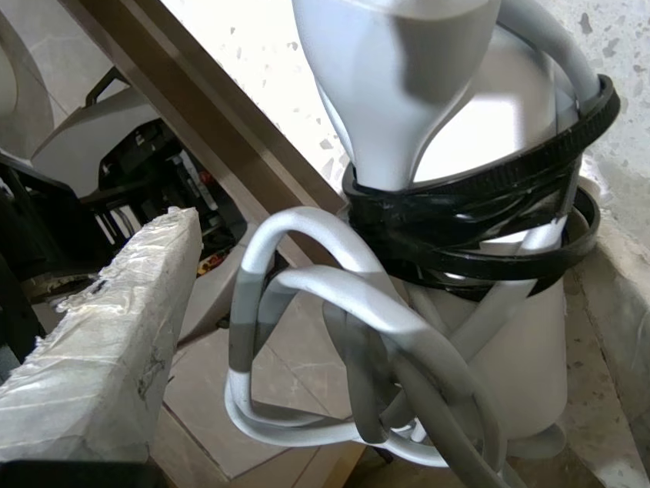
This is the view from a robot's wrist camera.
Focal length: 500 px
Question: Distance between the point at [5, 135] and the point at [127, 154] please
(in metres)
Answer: 0.614 m.

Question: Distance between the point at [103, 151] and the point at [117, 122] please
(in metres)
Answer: 0.068 m.

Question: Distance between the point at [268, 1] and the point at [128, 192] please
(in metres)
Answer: 0.866 m.

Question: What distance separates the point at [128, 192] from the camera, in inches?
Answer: 36.6 in.

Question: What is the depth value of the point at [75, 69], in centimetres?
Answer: 129.3 cm.

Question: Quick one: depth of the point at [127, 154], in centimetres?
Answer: 96.2 cm.

